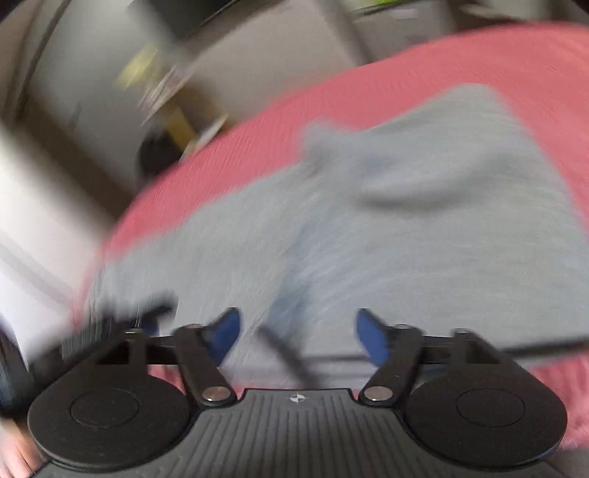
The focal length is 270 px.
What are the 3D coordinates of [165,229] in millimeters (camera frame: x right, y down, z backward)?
(-271, -46, -511)

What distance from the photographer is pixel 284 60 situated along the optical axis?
154.7cm

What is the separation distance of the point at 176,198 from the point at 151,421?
2.003 feet

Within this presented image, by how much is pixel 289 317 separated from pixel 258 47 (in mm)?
1921

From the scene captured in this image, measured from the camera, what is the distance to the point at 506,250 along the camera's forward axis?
0.15 meters

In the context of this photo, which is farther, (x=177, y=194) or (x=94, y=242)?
(x=94, y=242)

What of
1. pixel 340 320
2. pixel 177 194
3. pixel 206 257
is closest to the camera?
pixel 340 320

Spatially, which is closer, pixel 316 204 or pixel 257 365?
pixel 257 365

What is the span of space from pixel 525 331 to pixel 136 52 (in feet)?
8.09

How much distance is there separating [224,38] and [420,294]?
79.49 inches

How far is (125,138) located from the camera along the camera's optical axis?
6.820 ft

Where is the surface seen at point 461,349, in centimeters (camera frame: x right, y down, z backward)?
(5.3, 3.2, -7.4)

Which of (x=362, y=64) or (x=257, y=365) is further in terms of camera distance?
(x=362, y=64)

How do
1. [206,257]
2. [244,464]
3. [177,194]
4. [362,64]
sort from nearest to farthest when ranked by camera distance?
[244,464] < [206,257] < [177,194] < [362,64]

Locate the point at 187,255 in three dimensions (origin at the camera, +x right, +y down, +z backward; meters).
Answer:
(-0.164, 0.006, -0.384)

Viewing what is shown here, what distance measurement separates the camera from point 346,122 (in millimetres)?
362

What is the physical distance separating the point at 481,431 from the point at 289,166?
367mm

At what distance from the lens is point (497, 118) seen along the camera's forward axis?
8.40 inches

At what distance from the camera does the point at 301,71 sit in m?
1.61

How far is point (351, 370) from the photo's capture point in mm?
175

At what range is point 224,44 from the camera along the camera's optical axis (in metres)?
1.45

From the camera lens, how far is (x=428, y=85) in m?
0.31

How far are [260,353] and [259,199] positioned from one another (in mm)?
207
